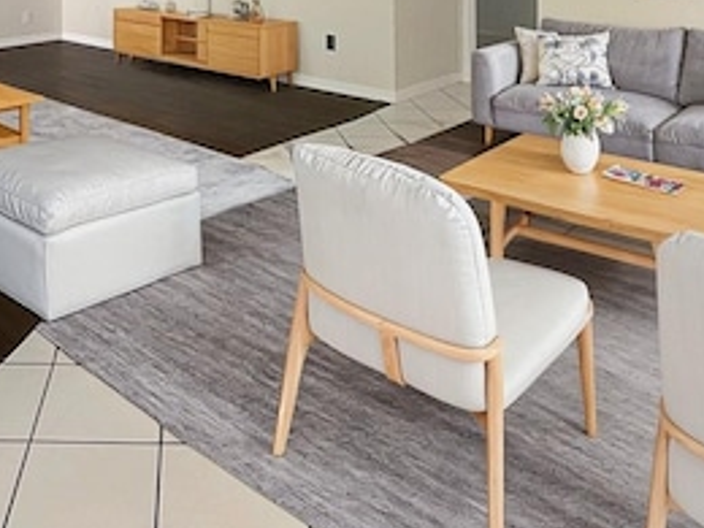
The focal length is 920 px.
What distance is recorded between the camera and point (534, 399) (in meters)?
3.01

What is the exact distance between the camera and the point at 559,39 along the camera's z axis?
6.10 m

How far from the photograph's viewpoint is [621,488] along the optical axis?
8.49 feet

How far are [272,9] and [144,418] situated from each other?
637cm

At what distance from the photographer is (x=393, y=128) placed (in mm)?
6891

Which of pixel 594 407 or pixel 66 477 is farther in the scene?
pixel 594 407

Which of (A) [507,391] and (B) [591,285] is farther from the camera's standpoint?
(B) [591,285]

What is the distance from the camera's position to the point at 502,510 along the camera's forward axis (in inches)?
86.7

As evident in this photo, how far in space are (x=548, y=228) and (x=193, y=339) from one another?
1.89 m

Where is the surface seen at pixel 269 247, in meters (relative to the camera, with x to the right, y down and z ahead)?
(-0.39, -0.08, 4.21)

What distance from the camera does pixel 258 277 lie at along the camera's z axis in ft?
12.6

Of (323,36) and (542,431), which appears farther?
(323,36)

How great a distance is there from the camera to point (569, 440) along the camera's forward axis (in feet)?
9.19

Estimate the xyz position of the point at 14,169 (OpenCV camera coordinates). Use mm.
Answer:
(-1326, -371, 3441)

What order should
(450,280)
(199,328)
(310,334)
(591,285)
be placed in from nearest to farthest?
(450,280)
(310,334)
(199,328)
(591,285)

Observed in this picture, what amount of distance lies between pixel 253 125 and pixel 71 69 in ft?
9.71

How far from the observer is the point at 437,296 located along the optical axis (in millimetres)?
2168

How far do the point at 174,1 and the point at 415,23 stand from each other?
272 centimetres

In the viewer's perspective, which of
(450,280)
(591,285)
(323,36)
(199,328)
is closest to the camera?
(450,280)

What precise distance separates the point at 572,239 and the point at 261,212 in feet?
4.97

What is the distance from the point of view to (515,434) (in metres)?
2.80

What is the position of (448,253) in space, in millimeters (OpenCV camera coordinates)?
(199, -28, 2108)

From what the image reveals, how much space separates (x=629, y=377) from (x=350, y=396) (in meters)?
0.94
